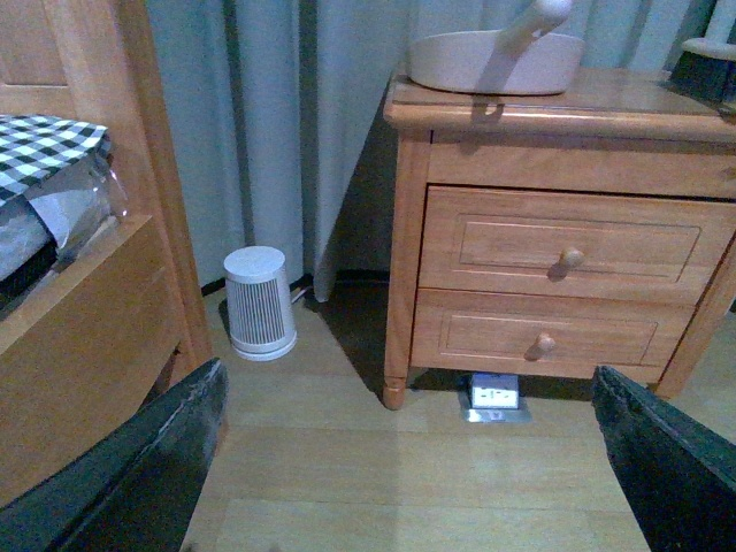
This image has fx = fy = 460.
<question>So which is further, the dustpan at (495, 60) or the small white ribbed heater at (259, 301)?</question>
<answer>small white ribbed heater</answer>
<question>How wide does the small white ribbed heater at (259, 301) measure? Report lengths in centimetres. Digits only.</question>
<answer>11.6</answer>
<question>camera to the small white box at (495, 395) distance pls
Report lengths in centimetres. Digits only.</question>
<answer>76.9</answer>
